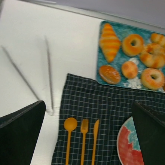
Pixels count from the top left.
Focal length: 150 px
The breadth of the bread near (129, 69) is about 7 cm.
